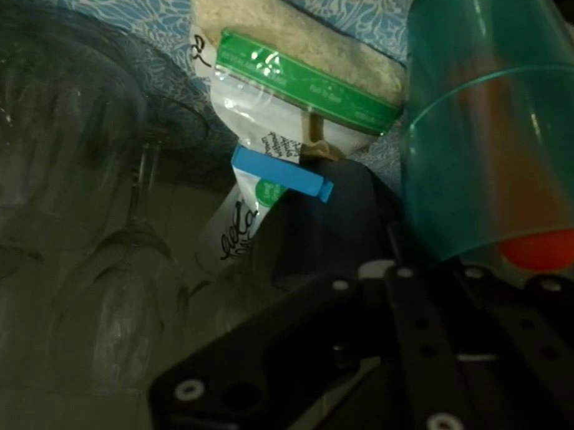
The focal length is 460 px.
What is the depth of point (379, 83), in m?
0.244
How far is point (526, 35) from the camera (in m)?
0.156
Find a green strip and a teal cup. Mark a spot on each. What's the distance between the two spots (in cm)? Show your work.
Green strip: at (303, 85), depth ≈ 22.7 cm
Teal cup: at (536, 200), depth ≈ 12.6 cm
Offset across the image ≈ 9.1 cm
Depth offset = 22.7 − 12.6 = 10.1 cm
Straight-line distance = √(offset across the image² + depth offset²) = √(9.1² + 10.1²) = 13.6 cm
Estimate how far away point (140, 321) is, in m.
0.270
